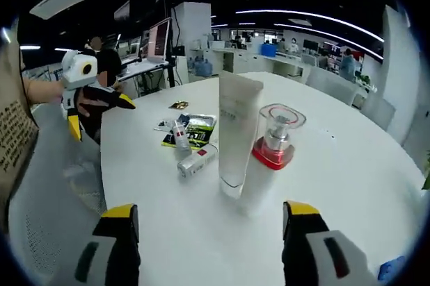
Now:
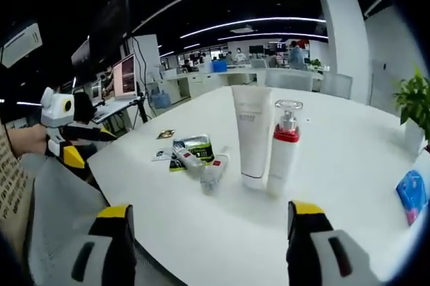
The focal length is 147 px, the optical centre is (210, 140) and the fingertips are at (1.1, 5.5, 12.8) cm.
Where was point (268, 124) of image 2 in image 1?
[251, 132]
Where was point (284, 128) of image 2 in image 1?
[268, 145]
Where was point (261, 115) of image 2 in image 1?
[245, 118]
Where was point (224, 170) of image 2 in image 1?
[207, 162]
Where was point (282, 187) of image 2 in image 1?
[254, 211]
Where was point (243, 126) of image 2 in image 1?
[222, 124]
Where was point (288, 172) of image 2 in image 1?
[263, 197]
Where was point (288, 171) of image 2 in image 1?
[263, 195]
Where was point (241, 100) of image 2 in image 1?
[224, 92]
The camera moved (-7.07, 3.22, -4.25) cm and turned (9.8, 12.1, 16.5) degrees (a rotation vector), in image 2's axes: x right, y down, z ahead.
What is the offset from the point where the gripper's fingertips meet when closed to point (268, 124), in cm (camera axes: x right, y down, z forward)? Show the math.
Match in image 1: (251, 132)
Lens distortion: small
With the camera's turn undone = (251, 132) rotated by (-9.8, -12.1, -16.5) degrees = (219, 150)
Parallax in x = 219 - 268 = -49 px
Pixels from centre = 219 - 210 = 9 px
Depth = (focal length · move right - pixels from centre · move ahead) / parallax = (147 · (-7.07) - 9 · (-4.25)) / (-49) = (-1039.29 - (-38.25)) / (-49) = -1001.04 / (-49) = 20.4 cm
Right of the camera ≈ 8.6 cm
Down from the camera ≈ -2.4 cm
Offset = (right, down, depth) - fingertips = (8.6, -2.4, 20.4) - (1.1, 5.5, 12.8) = (7.5, -7.9, 7.6) cm
Would closing now pinch that exact spot? no
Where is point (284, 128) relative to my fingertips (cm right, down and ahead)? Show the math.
Match in image 1: (268, 145)
Lens distortion: too large to triangulate
Estimated depth ≈ 17.8 cm
Right of the camera ≈ 9.9 cm
Down from the camera ≈ -1.6 cm
Offset = (right, down, depth) - fingertips = (9.9, -1.6, 17.8) - (1.1, 5.5, 12.8) = (8.8, -7.1, 5.0) cm
Would closing now pinch that exact spot? no
